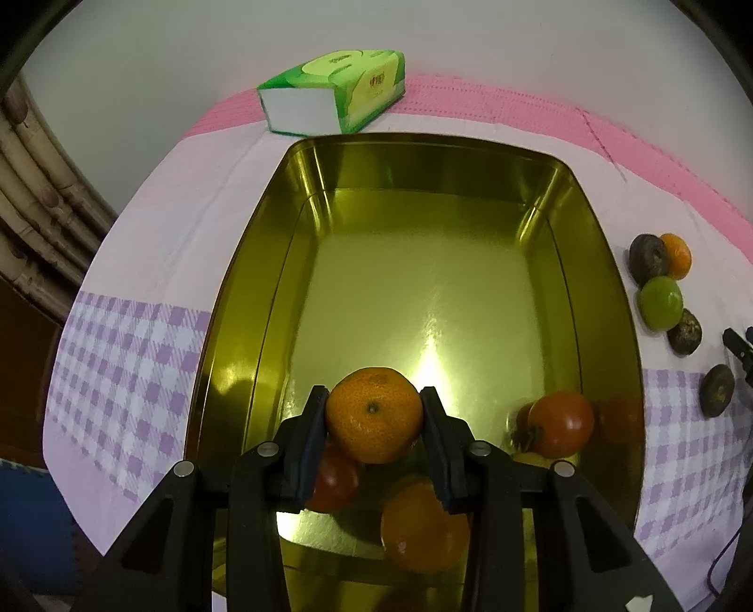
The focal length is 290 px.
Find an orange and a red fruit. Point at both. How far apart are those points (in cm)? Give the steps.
Orange: pixel (374, 420), depth ≈ 9.6 cm
Red fruit: pixel (335, 480), depth ≈ 9.6 cm
Gap across the image ≈ 2.9 cm
Depth gap = 9.6 − 9.6 = 0.0 cm
Distance = √(gap across the image² + depth gap²) = √(2.9² + 0.0²) = 2.9 cm
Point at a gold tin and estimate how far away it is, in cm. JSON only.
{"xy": [264, 264], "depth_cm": 14.0}
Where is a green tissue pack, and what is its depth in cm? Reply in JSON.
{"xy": [339, 90], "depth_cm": 17.9}
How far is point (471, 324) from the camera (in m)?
0.146
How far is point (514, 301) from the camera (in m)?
0.150
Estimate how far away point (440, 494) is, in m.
0.071
